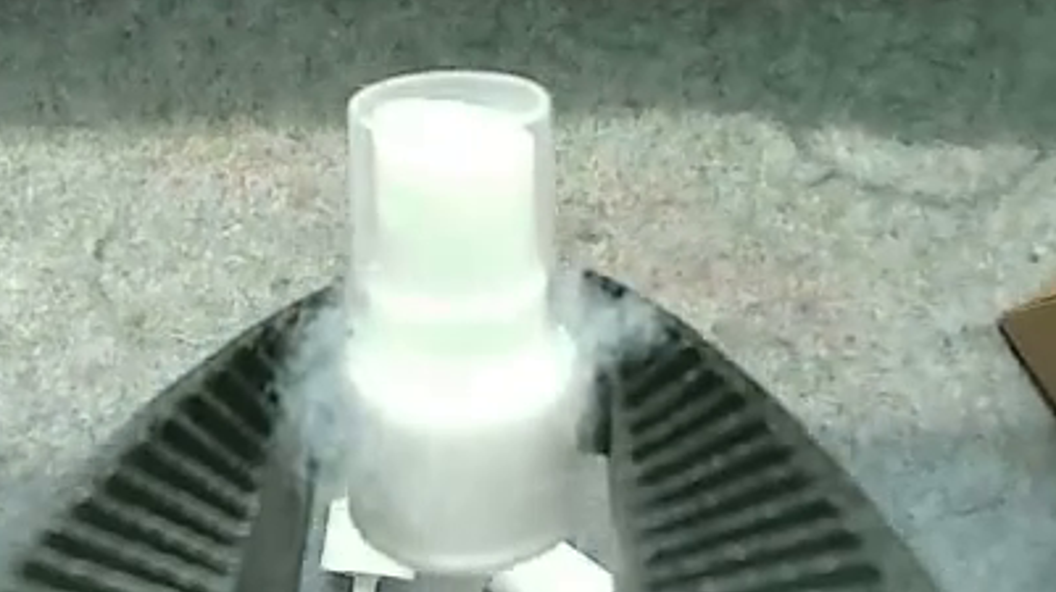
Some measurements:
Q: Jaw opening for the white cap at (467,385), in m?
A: 0.019 m
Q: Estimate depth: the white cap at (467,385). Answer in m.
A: 0.103 m
